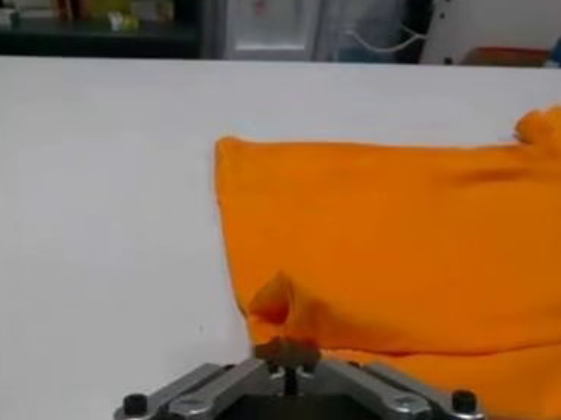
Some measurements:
Prompt: Do you have the shirt in sight?
Response: yes

Prompt: Which is the more distant of the spot at pixel (5, 283) and the spot at pixel (415, 43)?
Response: the spot at pixel (415, 43)

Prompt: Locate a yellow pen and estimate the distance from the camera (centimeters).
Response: I don't see the yellow pen anywhere in the frame.

